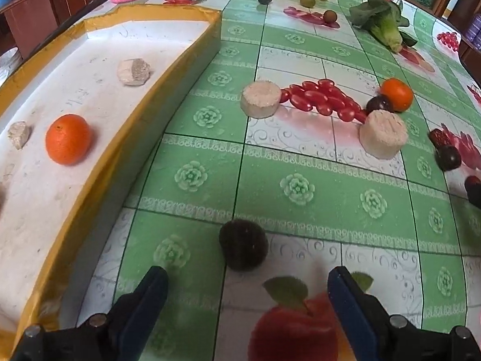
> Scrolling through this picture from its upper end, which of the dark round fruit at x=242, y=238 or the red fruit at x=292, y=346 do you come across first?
The dark round fruit
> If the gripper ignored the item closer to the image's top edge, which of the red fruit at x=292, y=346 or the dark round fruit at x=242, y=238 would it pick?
The red fruit
